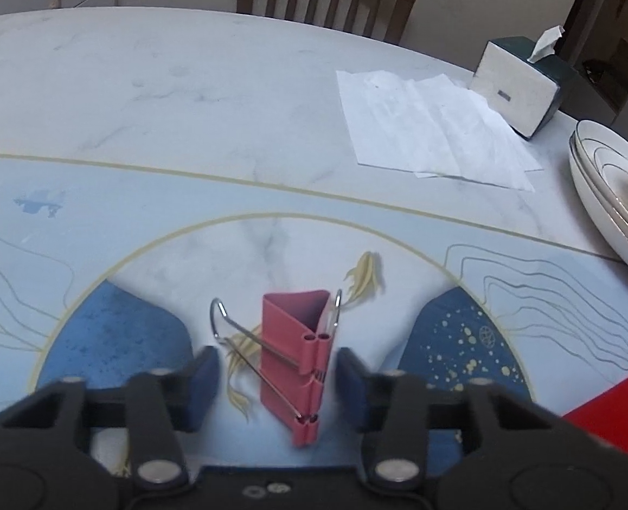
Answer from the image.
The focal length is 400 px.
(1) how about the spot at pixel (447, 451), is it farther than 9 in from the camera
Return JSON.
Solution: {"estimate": false}
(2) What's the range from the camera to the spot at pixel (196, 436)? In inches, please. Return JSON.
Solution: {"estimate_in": 5.7}
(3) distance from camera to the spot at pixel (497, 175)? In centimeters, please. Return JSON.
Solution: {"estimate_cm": 30.4}
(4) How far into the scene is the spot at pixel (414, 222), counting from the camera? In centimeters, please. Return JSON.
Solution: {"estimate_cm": 24.8}
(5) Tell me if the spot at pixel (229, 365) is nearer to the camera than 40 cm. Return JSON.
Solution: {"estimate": true}
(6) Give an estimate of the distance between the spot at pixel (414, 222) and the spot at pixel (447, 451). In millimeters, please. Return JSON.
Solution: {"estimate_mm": 141}
